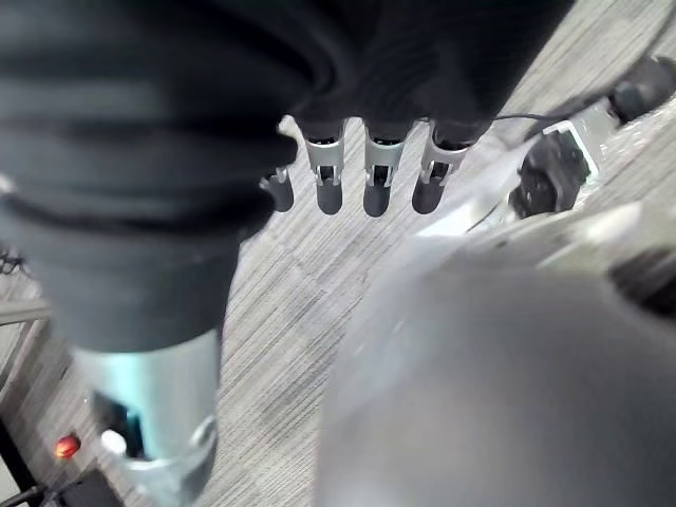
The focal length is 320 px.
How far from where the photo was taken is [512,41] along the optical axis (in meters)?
0.062

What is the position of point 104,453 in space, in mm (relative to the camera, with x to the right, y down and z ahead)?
(-681, 567, 964)

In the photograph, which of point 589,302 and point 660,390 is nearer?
point 660,390

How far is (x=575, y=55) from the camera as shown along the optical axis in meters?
0.521

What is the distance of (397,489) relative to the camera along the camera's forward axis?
0.085 meters

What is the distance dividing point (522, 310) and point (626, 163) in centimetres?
59.6

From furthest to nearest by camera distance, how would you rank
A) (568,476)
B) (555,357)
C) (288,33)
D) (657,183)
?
(657,183), (555,357), (568,476), (288,33)

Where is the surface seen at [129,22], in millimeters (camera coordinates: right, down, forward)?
(-22, -27, 36)

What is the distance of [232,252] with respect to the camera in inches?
2.44

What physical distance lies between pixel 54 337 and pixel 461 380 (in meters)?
1.285

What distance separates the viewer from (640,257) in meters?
0.177

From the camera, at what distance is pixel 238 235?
5.9 centimetres

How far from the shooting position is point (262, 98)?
0.051 meters

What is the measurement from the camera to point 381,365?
0.382 ft

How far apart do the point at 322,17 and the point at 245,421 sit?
866 mm

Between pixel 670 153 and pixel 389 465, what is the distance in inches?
26.91

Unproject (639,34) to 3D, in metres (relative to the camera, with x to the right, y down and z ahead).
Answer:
(0.495, -0.370, 0.491)

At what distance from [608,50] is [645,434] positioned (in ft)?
2.293

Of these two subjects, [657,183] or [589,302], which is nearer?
[589,302]

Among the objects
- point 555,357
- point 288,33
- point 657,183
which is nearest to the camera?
point 288,33

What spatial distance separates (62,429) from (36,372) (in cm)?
20.5

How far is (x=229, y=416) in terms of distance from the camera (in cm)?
79.8
